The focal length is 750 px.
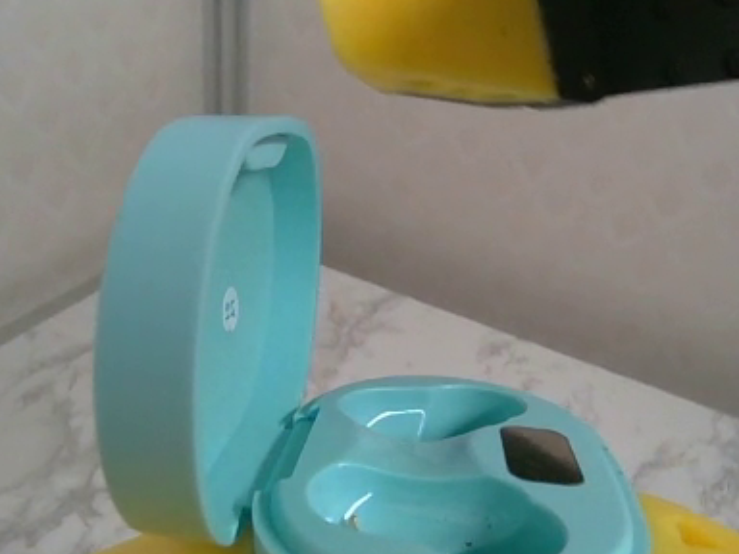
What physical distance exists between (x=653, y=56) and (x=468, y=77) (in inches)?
1.96

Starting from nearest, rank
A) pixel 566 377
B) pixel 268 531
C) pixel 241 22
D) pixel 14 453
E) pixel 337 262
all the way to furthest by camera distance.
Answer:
1. pixel 268 531
2. pixel 14 453
3. pixel 566 377
4. pixel 241 22
5. pixel 337 262

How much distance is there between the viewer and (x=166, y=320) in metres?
0.056

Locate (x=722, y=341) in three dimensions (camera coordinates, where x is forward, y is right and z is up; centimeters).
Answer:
(69.9, 34.4, -6.3)

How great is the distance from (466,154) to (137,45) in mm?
325

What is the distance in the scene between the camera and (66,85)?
0.667 m

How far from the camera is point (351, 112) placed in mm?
797

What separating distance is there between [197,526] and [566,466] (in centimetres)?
3.9

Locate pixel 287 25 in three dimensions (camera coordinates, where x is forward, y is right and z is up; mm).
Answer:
(792, -82, 257)

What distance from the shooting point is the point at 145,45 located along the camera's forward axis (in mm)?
734

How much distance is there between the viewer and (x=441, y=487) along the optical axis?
76 millimetres

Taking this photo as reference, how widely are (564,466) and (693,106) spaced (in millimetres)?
632

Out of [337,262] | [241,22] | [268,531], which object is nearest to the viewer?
[268,531]

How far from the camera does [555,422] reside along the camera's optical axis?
0.302 ft

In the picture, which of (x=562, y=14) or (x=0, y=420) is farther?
(x=0, y=420)

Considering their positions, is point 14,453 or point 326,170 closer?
point 14,453

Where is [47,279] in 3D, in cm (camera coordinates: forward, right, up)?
(72.3, -29.6, -0.4)

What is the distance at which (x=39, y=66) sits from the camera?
636mm

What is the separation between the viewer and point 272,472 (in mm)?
80

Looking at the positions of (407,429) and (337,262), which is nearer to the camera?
(407,429)

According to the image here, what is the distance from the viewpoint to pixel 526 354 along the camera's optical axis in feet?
2.309

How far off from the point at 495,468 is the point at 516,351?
2.115ft

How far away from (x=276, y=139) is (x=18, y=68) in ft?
2.035
